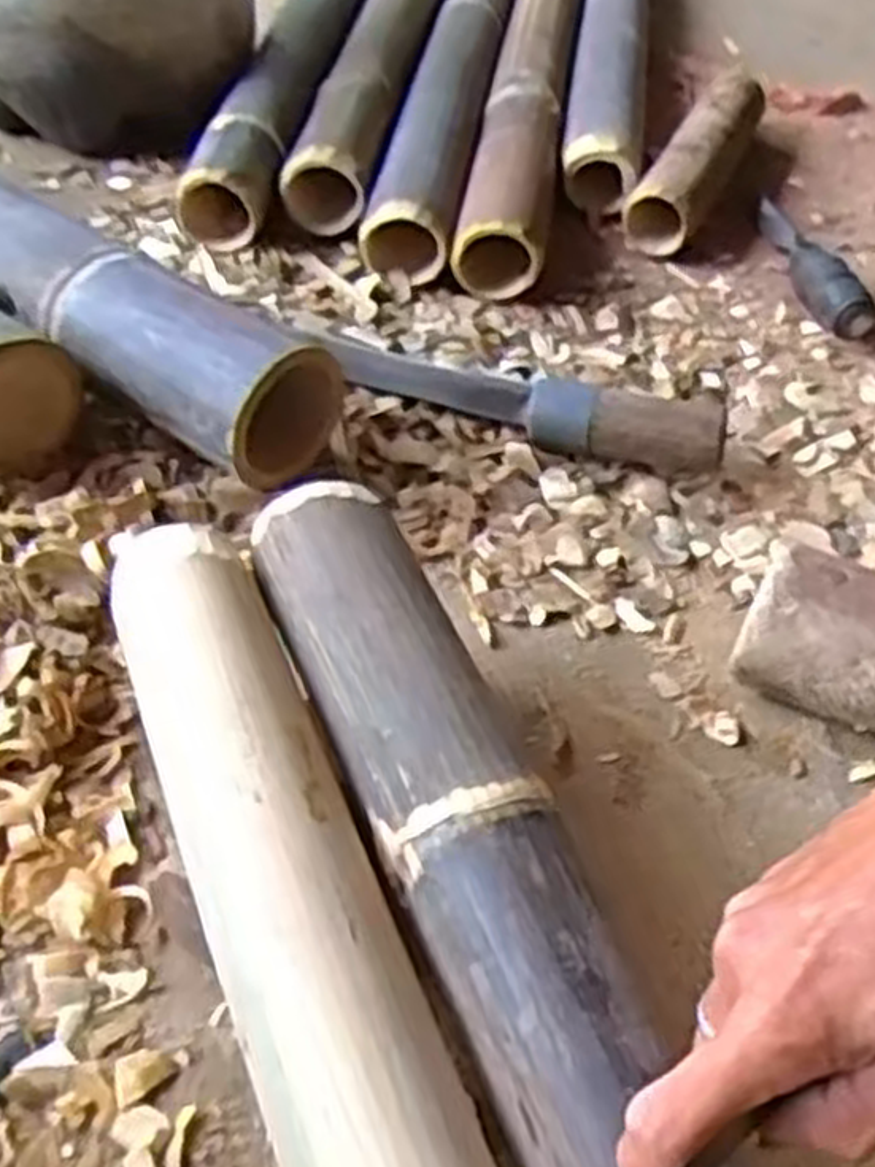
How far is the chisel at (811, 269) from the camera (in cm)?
83.7
